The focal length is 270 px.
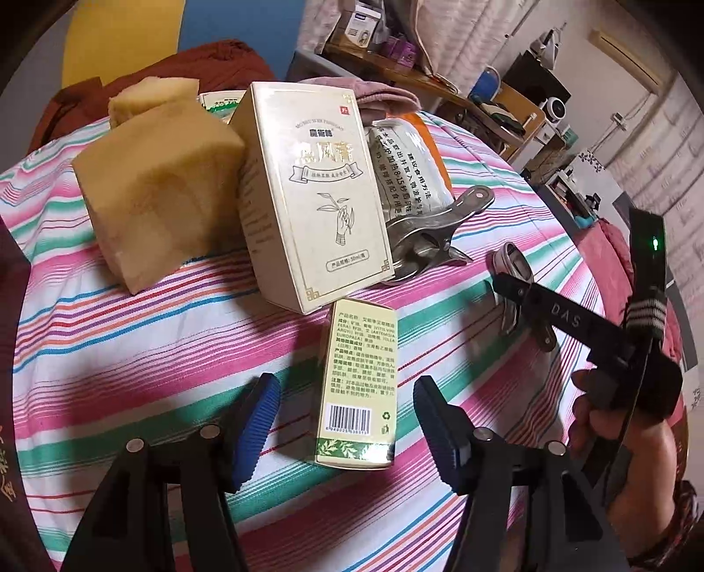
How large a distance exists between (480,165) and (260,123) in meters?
0.43

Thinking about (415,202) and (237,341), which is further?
(415,202)

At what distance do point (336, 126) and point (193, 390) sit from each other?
5.19 inches

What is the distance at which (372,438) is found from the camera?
0.307 ft

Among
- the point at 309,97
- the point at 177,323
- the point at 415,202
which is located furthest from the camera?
the point at 415,202

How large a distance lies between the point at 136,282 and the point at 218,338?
2.11 inches

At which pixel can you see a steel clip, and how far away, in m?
(433, 232), 0.154 m

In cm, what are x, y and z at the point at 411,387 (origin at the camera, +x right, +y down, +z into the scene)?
(3.5, 4.3, 14.1)

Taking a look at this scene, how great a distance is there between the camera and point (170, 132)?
0.07 metres

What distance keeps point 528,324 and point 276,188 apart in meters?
0.23

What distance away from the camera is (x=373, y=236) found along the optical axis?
0.12m

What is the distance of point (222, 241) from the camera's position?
139mm

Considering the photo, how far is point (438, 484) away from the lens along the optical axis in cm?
11.7

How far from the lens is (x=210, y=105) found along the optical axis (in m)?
0.14

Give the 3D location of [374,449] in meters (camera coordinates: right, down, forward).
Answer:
(0.010, 0.053, 0.092)

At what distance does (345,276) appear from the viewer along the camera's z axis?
0.358ft

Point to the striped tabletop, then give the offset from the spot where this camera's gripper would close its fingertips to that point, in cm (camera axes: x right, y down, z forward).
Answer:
(131,334), offset (-10.6, -2.2, -2.7)

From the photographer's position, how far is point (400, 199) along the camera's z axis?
6.38 inches

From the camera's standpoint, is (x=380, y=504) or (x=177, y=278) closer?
(x=380, y=504)
